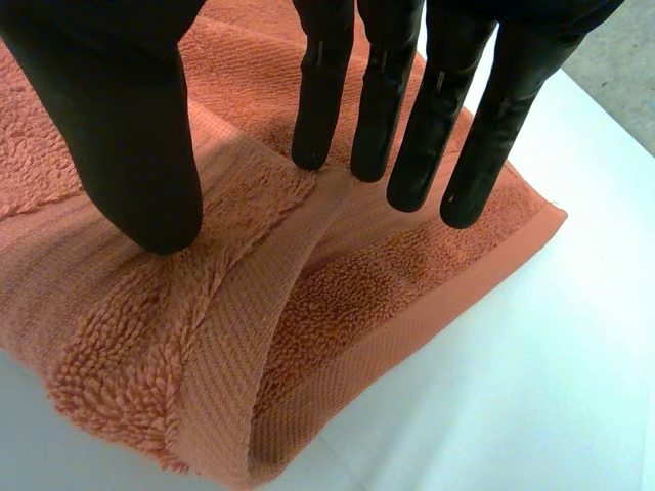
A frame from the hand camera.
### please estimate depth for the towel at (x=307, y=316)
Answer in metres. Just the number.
0.132

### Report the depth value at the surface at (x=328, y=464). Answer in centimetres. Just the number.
12.1

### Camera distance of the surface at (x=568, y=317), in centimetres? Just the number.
21.4

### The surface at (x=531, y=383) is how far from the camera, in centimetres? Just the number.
17.8

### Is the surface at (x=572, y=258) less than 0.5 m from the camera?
yes

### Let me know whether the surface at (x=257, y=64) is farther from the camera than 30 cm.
no

